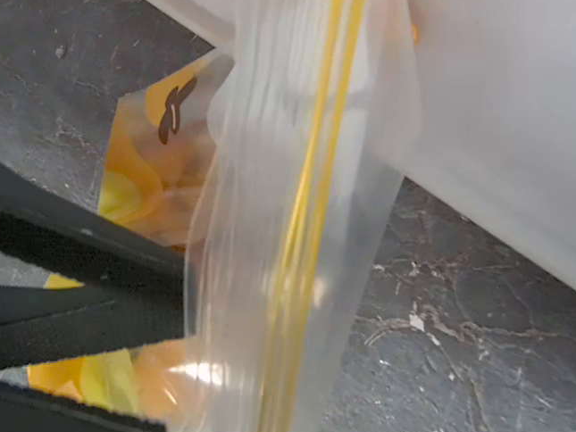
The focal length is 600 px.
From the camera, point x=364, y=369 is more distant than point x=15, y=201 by 98 mm.
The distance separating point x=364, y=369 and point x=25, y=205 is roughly 132 mm.
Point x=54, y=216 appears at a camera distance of 112 mm.
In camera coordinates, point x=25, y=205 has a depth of 110 mm.
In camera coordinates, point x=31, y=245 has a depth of 114 mm.
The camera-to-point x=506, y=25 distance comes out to 200 mm.
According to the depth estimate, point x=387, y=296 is 207 mm from the camera.
